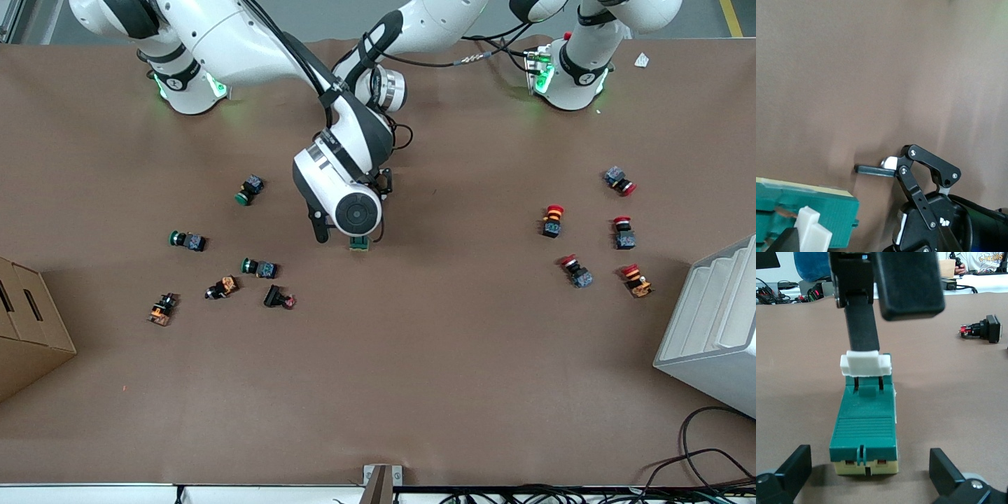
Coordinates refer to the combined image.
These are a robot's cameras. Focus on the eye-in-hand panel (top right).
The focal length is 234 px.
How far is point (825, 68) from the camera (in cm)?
20.5
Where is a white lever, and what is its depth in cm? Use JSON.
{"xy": [813, 238], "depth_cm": 14.8}
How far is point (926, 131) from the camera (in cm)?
27.5
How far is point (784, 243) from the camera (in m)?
0.127
